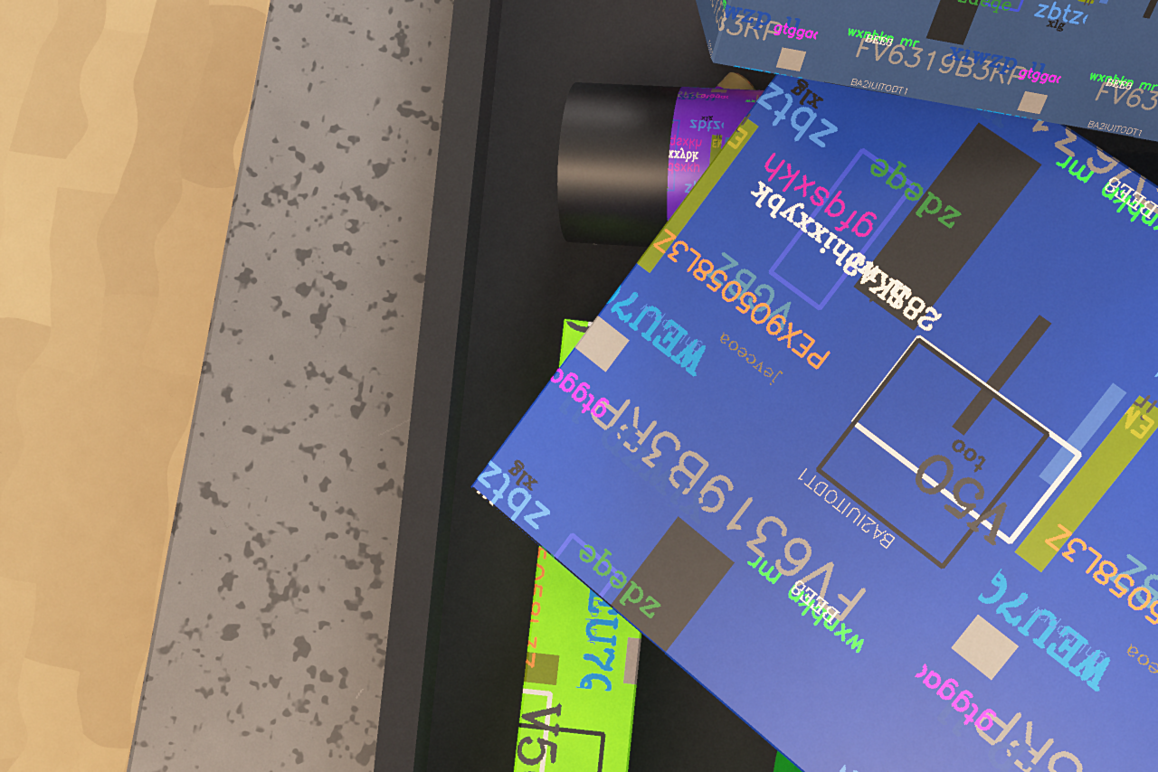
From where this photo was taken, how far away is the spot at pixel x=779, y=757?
59.9 centimetres

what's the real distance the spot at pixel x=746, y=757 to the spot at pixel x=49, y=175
116.0 centimetres

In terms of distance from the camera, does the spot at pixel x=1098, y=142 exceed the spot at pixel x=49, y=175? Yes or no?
No

